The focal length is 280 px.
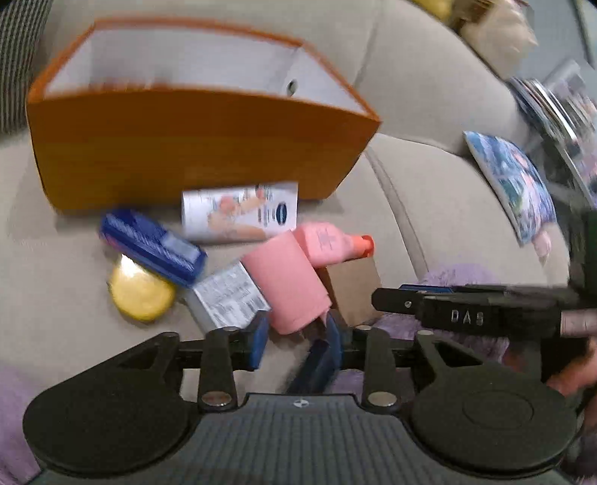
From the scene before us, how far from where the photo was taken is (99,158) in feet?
0.50

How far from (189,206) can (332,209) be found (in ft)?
0.58

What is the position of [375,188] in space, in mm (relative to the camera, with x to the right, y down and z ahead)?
(113, -80, 393)

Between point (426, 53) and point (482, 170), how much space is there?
325 millimetres

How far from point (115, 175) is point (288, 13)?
31.7cm

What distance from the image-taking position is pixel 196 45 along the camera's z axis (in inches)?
10.55

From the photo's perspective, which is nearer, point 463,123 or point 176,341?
point 176,341

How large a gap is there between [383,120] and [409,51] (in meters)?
0.15

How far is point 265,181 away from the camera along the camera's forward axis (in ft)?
0.82

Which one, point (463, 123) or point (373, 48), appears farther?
point (463, 123)

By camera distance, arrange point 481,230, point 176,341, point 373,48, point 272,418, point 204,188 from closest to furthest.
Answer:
point 272,418
point 176,341
point 204,188
point 373,48
point 481,230

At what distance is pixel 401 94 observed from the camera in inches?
17.43

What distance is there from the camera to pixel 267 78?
0.34 meters

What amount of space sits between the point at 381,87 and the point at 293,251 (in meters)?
0.38

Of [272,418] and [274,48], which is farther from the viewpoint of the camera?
[274,48]

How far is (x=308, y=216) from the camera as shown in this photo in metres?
0.31

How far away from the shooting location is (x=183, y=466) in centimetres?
3.6

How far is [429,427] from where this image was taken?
0.147 feet

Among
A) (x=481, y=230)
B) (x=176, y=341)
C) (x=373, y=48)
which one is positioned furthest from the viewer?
(x=481, y=230)

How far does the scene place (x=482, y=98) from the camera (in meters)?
0.50

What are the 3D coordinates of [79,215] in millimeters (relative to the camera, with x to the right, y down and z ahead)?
(-205, -26, 198)

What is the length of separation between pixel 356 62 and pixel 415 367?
44.9 cm

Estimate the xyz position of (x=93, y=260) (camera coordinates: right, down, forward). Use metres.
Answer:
(-0.177, 0.015, 0.191)
